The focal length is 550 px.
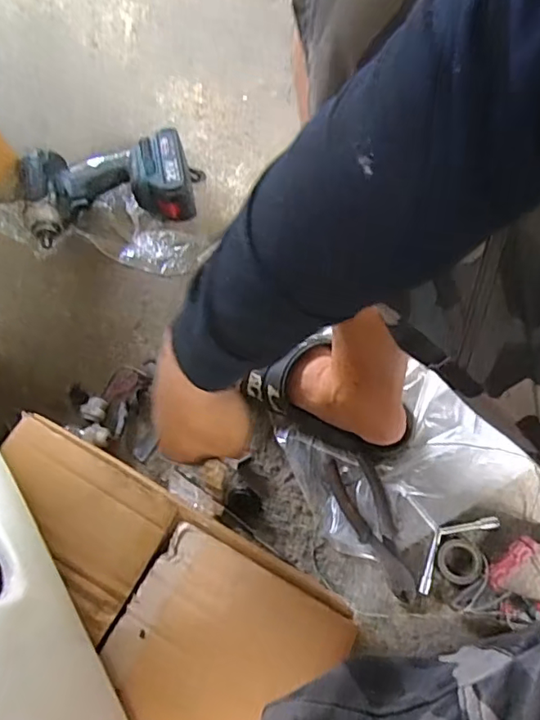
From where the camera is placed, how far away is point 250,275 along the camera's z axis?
0.290 metres

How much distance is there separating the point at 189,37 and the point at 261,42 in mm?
122

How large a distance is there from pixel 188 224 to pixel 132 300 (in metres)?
0.137

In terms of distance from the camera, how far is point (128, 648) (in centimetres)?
43.6

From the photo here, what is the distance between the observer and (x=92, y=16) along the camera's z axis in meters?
0.959

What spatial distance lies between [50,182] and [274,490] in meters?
0.514

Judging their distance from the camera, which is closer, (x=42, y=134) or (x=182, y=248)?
(x=182, y=248)

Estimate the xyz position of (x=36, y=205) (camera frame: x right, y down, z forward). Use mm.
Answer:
(-320, -211, 749)

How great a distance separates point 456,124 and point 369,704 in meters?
0.265

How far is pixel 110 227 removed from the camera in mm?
796

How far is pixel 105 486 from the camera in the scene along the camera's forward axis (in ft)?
1.578

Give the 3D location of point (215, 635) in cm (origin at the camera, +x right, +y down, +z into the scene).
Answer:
(-4.4, 22.0, 43.8)

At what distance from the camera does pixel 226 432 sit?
0.396 m

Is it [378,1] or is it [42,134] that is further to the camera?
[42,134]

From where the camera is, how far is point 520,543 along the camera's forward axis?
0.607 m

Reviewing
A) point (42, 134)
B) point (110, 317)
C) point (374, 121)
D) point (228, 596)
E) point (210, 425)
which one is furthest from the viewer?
point (42, 134)

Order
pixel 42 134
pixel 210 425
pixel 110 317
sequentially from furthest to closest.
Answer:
pixel 42 134 → pixel 110 317 → pixel 210 425

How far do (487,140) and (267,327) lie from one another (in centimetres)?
14.3

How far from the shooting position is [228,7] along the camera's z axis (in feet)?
3.129

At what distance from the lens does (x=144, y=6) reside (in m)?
0.975

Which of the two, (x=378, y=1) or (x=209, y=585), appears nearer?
(x=378, y=1)

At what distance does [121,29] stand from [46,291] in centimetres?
52.3

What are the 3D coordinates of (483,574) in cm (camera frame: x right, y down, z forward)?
(23.7, 23.7, 60.5)
